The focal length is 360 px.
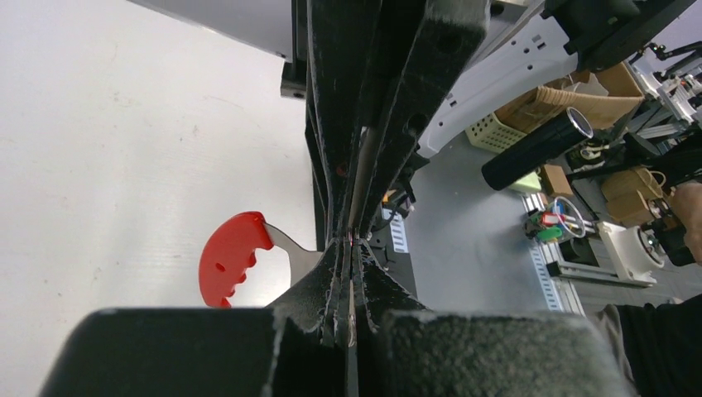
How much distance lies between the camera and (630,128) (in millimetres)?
2932

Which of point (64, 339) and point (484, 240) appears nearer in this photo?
point (64, 339)

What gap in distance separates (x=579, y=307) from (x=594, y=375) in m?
0.885

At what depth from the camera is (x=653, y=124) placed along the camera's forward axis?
2859mm

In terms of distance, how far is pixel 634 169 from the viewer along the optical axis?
3220mm

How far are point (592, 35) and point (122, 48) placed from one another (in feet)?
1.810

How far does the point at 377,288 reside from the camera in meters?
0.090

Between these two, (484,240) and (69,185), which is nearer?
(69,185)

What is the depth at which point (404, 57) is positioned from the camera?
0.118 m

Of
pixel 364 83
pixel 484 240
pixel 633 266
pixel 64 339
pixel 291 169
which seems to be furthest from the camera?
pixel 633 266

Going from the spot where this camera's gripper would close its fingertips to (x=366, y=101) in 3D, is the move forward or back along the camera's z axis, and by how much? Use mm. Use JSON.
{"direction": "back", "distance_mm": 21}

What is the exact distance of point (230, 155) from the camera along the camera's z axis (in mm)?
481

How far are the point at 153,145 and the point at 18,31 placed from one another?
0.195 metres

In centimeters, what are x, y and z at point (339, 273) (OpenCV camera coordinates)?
(-0.4, 2.0, 10.1)

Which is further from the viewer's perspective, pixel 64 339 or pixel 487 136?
pixel 487 136

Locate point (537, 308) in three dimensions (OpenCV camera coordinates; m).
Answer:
(0.346, 0.203, 0.677)

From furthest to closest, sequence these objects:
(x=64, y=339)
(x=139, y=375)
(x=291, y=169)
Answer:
1. (x=291, y=169)
2. (x=64, y=339)
3. (x=139, y=375)

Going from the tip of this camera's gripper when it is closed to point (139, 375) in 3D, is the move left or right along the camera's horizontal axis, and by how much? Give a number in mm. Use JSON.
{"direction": "left", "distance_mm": 17}

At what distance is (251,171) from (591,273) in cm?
78.3

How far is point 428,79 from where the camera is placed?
0.122m

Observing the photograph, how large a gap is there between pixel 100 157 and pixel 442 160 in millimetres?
577

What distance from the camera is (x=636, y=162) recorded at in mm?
2899

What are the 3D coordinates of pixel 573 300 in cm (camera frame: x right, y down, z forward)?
(46.1, 20.9, 75.3)

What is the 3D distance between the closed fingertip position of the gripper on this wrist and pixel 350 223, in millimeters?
12

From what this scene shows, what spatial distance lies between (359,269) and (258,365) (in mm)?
74

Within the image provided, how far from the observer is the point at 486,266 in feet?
2.145

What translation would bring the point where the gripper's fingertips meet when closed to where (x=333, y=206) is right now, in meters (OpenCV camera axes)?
(-0.008, -0.016, 0.004)
